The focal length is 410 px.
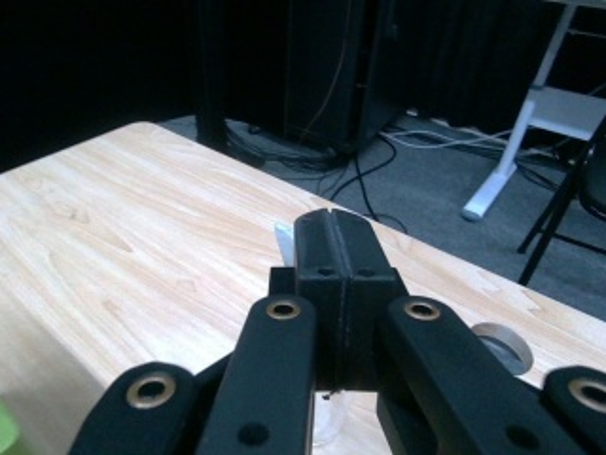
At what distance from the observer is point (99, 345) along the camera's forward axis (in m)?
0.310

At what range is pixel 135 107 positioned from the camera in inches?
52.09

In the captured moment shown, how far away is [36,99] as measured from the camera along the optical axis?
1.042 metres

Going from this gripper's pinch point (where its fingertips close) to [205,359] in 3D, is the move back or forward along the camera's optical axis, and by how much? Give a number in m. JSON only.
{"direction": "forward", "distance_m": 0.196}

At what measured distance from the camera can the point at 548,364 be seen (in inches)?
12.86

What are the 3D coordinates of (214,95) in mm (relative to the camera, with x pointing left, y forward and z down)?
(325, 1507, -486)

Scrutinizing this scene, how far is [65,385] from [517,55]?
2029 mm

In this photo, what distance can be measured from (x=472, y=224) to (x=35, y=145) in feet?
4.622

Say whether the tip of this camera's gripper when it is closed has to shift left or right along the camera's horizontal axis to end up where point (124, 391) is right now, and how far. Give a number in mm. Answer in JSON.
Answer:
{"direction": "left", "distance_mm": 29}

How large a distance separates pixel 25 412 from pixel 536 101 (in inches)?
68.26

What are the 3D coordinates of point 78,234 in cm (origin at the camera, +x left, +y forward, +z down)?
(22.7, 40.8, 0.7)

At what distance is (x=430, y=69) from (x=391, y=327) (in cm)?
215.5

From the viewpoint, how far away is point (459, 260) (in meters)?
0.415

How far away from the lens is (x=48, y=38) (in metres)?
1.006

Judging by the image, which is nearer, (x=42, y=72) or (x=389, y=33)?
(x=42, y=72)

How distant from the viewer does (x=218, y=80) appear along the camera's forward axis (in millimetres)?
1493

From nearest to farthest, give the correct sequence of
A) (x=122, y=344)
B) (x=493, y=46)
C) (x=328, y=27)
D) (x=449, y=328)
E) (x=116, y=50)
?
1. (x=449, y=328)
2. (x=122, y=344)
3. (x=116, y=50)
4. (x=328, y=27)
5. (x=493, y=46)

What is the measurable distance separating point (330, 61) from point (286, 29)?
177 millimetres

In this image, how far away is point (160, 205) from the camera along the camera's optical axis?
0.454m

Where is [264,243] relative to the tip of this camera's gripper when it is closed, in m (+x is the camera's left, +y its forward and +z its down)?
(0.044, 0.304, 0.010)

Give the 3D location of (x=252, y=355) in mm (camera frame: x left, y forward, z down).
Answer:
(7, 61, 19)

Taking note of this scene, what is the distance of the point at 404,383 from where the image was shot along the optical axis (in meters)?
0.071

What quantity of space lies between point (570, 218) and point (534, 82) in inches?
20.33

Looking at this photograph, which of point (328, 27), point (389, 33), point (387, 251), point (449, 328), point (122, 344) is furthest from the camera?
point (389, 33)

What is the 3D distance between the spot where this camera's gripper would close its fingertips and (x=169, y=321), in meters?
0.258

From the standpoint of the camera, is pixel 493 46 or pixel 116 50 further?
pixel 493 46
